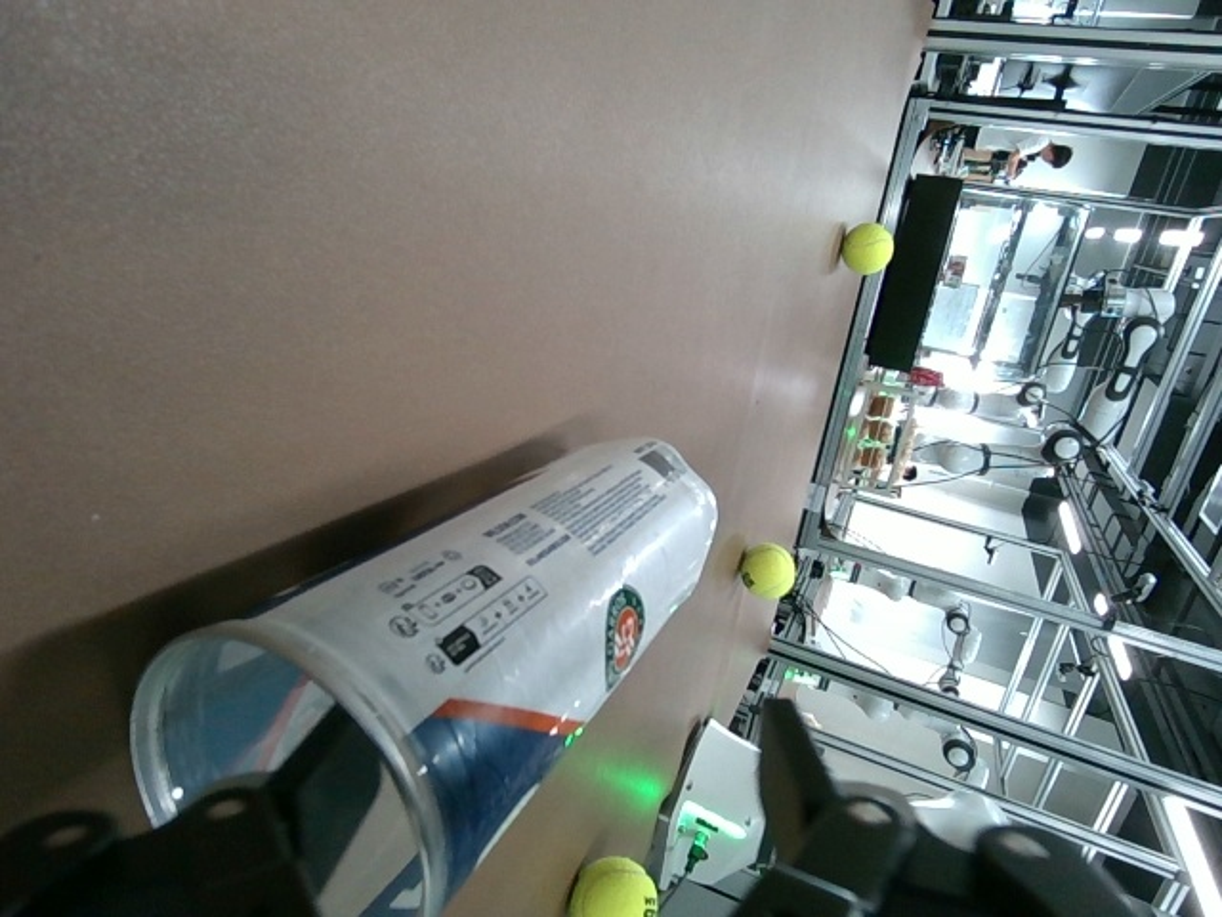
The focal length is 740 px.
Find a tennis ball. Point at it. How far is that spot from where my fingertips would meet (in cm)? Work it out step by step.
Where the fingertips would meet: at (570, 746), depth ≈ 16.4 cm
Tennis ball: at (613, 887), depth ≈ 54.1 cm
Forward = object depth − fingertip depth = 54.1 − 16.4 = 37.7 cm
Right of the fingertips ≈ 0.8 cm
Down from the fingertips ≈ 24.7 cm
Distance = √(forward² + right² + down²) = √(37.7² + 0.8² + 24.7²) = 45.1 cm
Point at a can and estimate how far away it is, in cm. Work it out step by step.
Position in the image: (468, 644)
Edge pixels: (382, 552), (509, 821)
Size in pixels = √((509 − 382)² + (821 − 552)²) = 297 px
True size ≈ 6.5 cm
Depth = focal length × true size / size in pixels = 740 × 6.5 / 297 = 16.2 cm
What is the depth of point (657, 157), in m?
0.331
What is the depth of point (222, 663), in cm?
16.5
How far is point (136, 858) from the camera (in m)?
0.104
